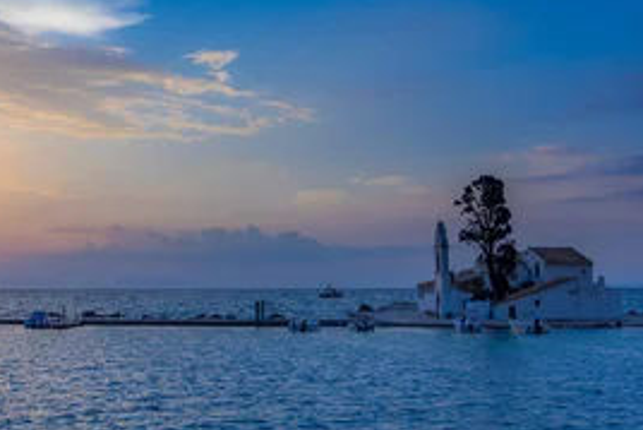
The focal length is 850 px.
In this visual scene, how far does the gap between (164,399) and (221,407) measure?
4957 millimetres

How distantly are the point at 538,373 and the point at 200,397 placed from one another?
29723mm

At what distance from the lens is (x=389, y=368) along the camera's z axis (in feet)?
246

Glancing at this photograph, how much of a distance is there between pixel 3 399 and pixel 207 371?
22.5 meters

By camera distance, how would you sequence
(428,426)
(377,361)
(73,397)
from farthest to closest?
(377,361) > (73,397) > (428,426)

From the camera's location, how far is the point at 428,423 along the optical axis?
45.3 metres

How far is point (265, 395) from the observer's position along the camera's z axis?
56277mm

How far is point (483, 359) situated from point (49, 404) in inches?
1796

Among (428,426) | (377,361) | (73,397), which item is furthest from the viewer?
(377,361)

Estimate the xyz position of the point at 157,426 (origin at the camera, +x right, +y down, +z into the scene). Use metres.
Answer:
(-8.36, 10.66, 43.10)

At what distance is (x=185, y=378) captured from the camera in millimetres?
66157

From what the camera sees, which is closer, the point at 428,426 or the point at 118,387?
the point at 428,426

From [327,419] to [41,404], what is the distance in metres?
17.5

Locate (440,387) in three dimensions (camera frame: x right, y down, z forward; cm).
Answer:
(775, 1176, 6128)

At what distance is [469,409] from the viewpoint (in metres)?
50.9

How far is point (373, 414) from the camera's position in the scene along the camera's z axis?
48.2m

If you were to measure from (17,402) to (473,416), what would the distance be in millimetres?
26709

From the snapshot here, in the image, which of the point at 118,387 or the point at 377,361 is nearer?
the point at 118,387

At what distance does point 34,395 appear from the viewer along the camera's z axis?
5505 centimetres

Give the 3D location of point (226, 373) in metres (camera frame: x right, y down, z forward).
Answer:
(-7.98, 13.05, 70.85)

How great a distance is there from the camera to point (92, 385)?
6096 cm

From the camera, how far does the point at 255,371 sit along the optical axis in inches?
2870
